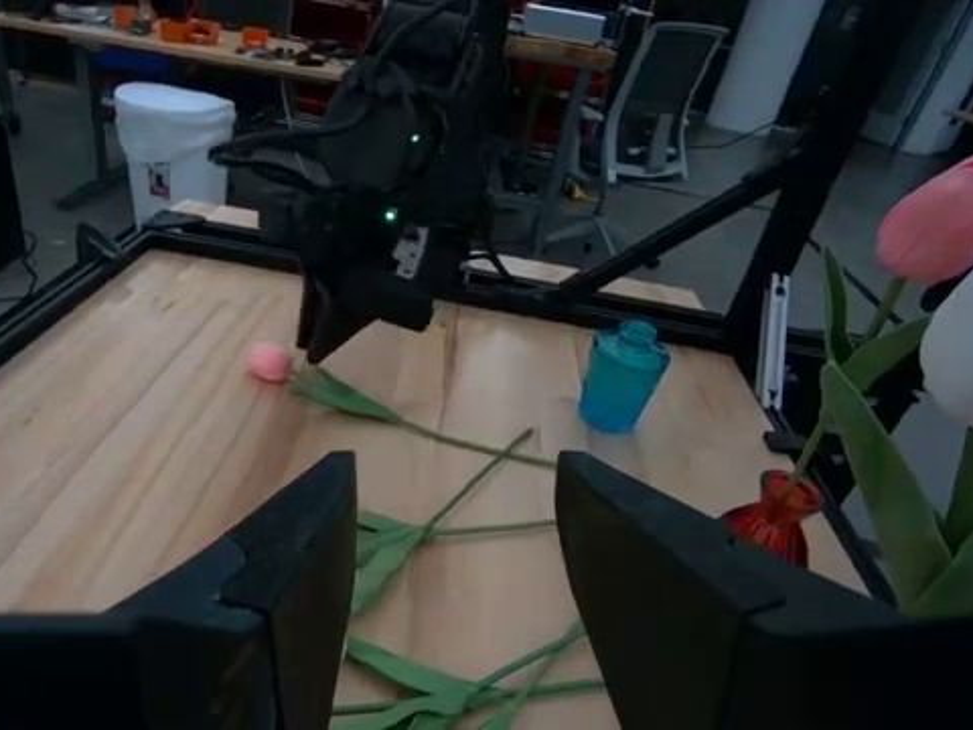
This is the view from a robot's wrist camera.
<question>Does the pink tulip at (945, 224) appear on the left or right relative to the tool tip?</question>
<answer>Right</answer>
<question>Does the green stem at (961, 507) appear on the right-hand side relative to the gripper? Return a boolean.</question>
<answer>True</answer>
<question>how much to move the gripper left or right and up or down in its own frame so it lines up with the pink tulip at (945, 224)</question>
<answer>19.5 cm right / 2.4 cm up</answer>
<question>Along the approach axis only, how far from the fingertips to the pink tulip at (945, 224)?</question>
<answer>~15.4 cm</answer>
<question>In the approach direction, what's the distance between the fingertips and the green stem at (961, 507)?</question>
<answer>~5.0 cm</answer>
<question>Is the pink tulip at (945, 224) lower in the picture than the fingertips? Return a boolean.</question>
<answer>False</answer>
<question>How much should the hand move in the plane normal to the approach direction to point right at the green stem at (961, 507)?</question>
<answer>13.5 cm right / 3.5 cm down</answer>
